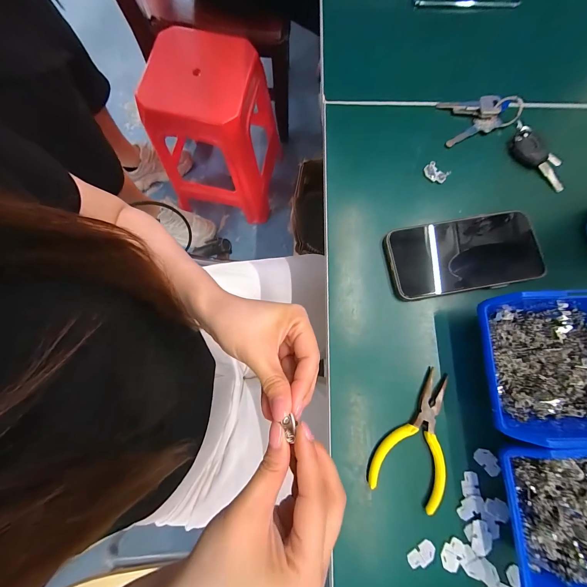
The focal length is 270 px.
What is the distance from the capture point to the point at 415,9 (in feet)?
1.23

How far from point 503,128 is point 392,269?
23.2cm

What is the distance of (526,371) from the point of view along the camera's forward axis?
254 millimetres

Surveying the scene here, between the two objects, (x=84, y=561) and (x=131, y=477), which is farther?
(x=84, y=561)

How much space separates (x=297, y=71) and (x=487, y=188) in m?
1.18

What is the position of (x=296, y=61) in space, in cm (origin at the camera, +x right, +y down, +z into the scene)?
(1.2, -96.6, 112.6)

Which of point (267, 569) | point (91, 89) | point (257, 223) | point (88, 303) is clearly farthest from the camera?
point (257, 223)

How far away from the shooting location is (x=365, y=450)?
257mm

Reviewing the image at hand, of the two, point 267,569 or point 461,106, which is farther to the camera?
point 461,106

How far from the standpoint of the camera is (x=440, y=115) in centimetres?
33.5

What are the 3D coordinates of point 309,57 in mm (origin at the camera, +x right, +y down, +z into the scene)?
(66, -956, 1095)

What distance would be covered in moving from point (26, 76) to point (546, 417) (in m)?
0.79

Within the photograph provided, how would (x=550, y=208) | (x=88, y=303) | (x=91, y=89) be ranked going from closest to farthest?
1. (x=88, y=303)
2. (x=550, y=208)
3. (x=91, y=89)

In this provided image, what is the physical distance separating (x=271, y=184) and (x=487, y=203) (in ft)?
2.96

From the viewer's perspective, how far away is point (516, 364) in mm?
257

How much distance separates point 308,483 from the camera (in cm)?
16.7

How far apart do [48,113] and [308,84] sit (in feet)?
3.57

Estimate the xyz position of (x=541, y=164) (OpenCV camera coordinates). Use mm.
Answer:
(291, -151, 318)

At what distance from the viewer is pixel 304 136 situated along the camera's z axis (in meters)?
1.16

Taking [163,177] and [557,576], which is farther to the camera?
[163,177]

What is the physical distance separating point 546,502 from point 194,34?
3.649 ft

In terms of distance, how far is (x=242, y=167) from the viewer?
77.2 cm

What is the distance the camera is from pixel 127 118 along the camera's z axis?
3.883 feet
